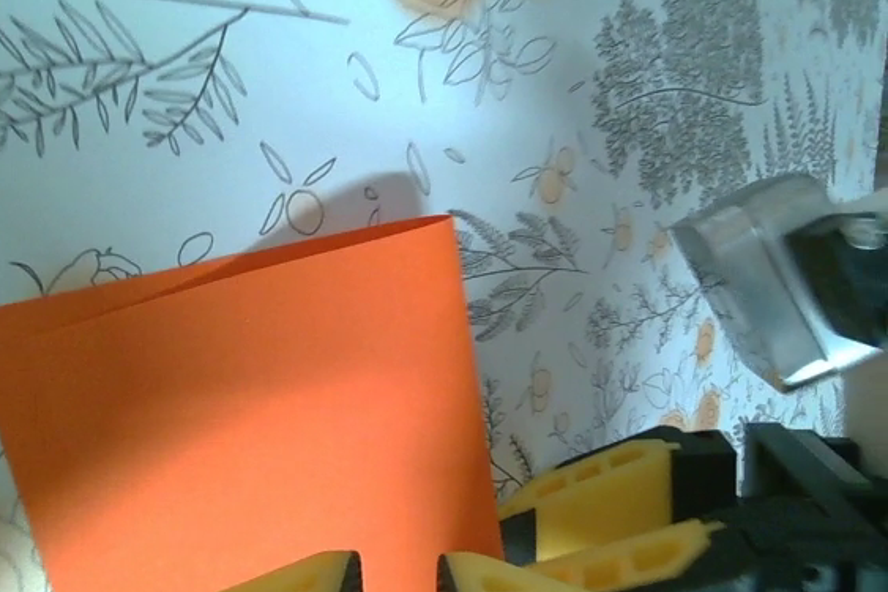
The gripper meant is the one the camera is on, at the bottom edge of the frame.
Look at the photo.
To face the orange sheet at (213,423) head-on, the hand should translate 3.5 cm left and 0.9 cm up.
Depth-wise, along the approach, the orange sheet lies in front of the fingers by 3.0 cm.
